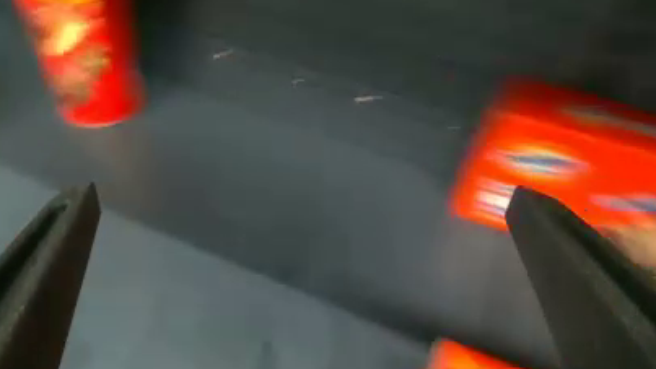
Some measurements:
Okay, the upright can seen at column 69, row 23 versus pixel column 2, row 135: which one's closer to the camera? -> The closer one is the upright can seen at column 69, row 23.
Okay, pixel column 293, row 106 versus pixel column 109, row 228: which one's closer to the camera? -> The closer one is pixel column 109, row 228.
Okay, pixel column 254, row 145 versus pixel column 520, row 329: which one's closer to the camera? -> The closer one is pixel column 520, row 329.
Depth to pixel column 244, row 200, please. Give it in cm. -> The depth is 39.4 cm.
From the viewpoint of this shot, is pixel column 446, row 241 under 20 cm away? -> No.
